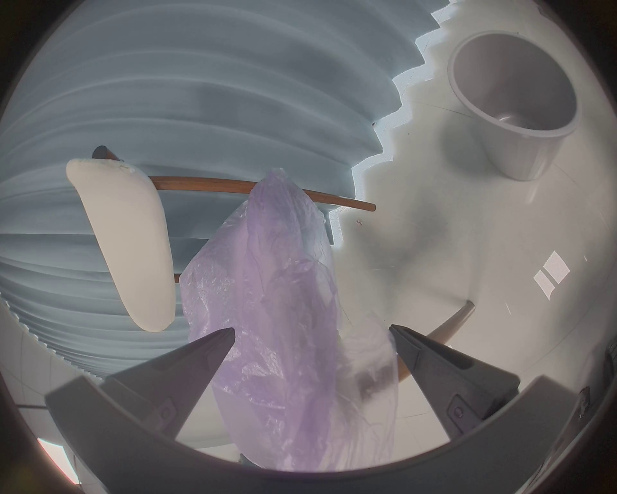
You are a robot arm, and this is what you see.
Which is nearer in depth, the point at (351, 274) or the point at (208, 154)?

The point at (208, 154).

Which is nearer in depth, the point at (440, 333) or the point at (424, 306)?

The point at (440, 333).

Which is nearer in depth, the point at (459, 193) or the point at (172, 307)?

The point at (459, 193).

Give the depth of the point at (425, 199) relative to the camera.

38.0 centimetres.

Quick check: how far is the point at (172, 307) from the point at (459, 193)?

79.9 centimetres.

